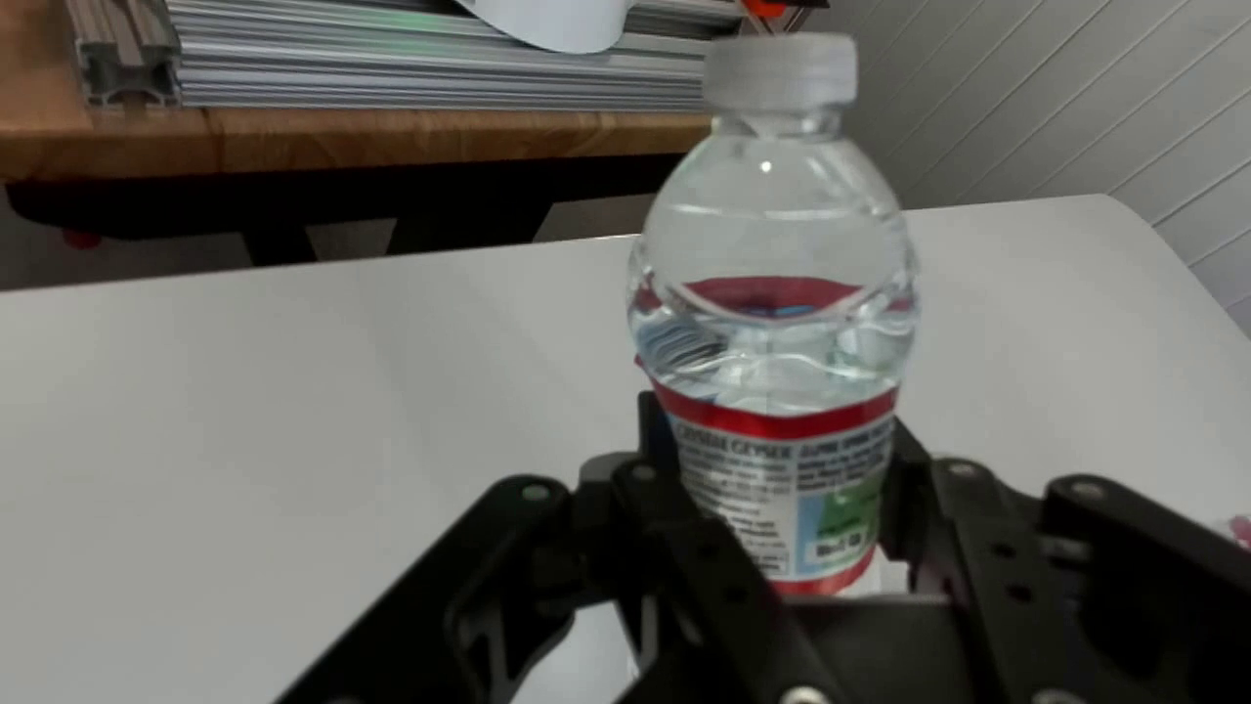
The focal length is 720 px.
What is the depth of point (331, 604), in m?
0.227
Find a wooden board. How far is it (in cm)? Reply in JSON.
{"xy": [66, 140], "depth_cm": 32.2}
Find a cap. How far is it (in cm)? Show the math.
Location: (788, 71)
Endpoints: (704, 71), (856, 71)
Apparent size = 856 − 704 = 152 px
True size ≈ 2.8 cm
Depth = focal length × true size ÷ apparent size = 720 × 2.8 ÷ 152 = 13.3 cm
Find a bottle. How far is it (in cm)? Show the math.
Location: (770, 260)
Endpoints: (628, 313), (918, 313)
Apparent size = 918 − 628 = 290 px
True size ≈ 5.5 cm
Depth = focal length × true size ÷ apparent size = 720 × 5.5 ÷ 290 = 13.7 cm
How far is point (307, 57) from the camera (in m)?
0.376
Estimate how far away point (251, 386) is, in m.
0.252
